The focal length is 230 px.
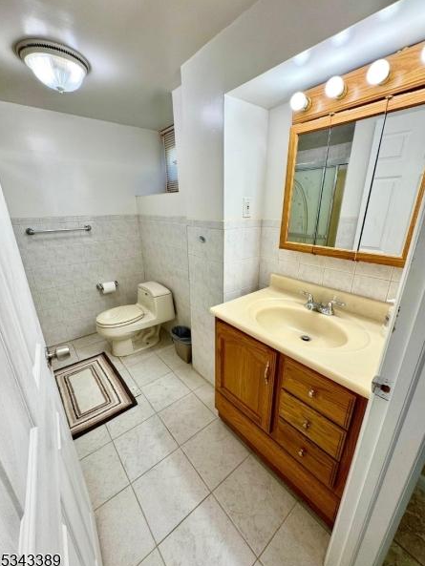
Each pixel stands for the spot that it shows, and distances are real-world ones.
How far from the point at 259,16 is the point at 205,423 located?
2.18 m

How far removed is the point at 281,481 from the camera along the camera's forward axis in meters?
1.26

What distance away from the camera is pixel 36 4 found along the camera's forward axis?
3.16 feet

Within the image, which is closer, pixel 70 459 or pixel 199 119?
pixel 70 459

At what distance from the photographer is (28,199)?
2056 mm

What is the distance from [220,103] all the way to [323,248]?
0.96 m

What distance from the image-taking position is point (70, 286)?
7.84ft

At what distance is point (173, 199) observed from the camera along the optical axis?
2036 millimetres

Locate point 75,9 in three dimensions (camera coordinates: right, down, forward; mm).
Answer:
(-577, -1158, 992)

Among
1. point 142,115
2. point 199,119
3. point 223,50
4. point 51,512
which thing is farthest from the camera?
point 142,115

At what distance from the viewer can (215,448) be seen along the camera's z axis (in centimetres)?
143

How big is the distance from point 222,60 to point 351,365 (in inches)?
60.3

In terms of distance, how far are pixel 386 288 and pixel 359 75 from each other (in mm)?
969

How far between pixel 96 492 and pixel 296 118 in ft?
7.39

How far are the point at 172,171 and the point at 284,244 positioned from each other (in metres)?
1.75

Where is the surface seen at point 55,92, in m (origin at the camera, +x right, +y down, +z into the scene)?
(-1.13, -1.38, 1.69)

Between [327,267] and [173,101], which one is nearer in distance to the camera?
[327,267]

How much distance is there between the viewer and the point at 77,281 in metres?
2.43

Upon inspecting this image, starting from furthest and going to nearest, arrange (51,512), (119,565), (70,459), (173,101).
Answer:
1. (173,101)
2. (119,565)
3. (70,459)
4. (51,512)

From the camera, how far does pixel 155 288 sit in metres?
2.38

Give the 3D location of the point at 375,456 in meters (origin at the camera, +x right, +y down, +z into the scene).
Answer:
(0.47, 0.51, 0.68)

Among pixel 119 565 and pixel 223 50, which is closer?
pixel 119 565

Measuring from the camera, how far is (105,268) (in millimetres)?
2566
